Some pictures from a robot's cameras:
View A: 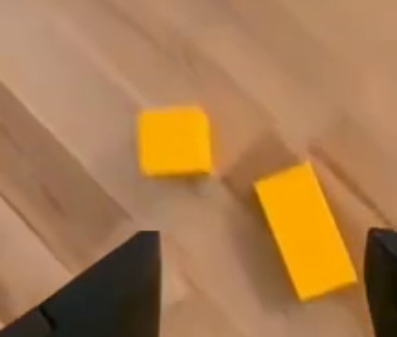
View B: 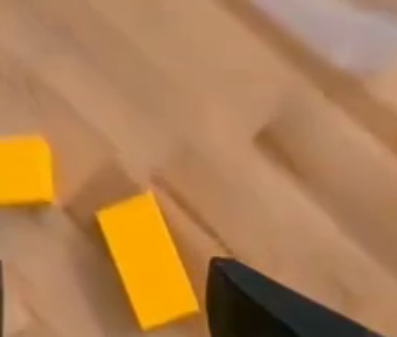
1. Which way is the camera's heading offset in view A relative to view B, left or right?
left
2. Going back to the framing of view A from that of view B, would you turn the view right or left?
left
